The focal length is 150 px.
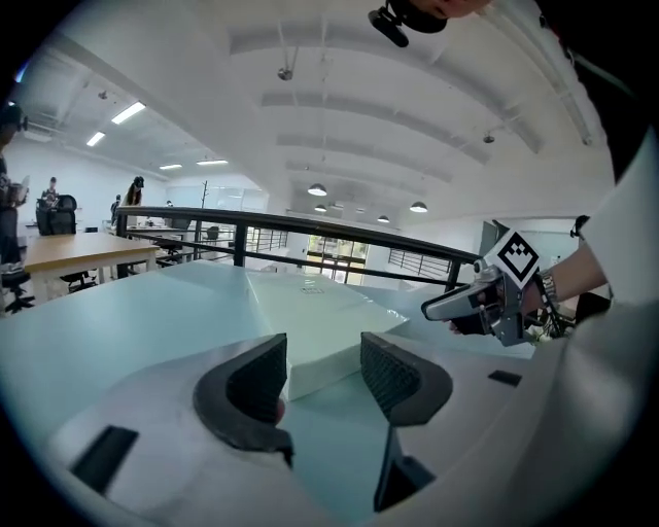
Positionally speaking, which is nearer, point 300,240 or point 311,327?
point 311,327

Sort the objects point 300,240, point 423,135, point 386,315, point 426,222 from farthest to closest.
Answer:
1. point 300,240
2. point 426,222
3. point 423,135
4. point 386,315

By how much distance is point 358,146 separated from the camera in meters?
3.952

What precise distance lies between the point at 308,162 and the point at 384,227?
15.775 ft

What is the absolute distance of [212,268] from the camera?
1.826ft

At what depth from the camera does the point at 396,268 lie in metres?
7.172

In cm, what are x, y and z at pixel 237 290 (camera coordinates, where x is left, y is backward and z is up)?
(26.0, -40.8, -9.3)

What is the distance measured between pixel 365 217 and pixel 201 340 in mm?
7766

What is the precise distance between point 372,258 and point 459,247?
406.2 cm

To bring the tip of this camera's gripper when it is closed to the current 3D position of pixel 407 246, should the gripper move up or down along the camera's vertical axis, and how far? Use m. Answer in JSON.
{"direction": "up", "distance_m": 0.128}

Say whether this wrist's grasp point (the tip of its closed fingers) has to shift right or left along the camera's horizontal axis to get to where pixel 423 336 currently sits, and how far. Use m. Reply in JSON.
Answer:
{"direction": "right", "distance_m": 0.219}

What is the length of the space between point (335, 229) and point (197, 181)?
6.813 m

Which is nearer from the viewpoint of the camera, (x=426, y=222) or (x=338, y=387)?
(x=338, y=387)

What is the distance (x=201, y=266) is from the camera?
1.790ft

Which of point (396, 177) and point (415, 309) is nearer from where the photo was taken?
point (415, 309)

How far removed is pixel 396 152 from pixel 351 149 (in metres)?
1.341

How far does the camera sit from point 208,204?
4.826 metres

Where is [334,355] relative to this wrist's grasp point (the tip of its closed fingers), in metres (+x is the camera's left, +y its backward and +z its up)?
(0.000, -0.050, -0.057)

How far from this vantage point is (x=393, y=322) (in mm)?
251

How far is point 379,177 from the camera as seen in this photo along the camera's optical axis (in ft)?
17.263

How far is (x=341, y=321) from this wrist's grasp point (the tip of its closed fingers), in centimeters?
13.4

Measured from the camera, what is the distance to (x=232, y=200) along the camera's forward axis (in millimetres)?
4992

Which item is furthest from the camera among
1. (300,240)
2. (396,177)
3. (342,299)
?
(300,240)

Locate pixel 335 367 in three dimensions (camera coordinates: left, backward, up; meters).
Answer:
(-0.009, -0.165, -0.132)

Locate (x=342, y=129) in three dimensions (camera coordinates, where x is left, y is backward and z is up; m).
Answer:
(-0.381, -3.303, 3.332)

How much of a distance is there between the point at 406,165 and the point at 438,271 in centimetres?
384.8

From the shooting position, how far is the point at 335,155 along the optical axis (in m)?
4.375
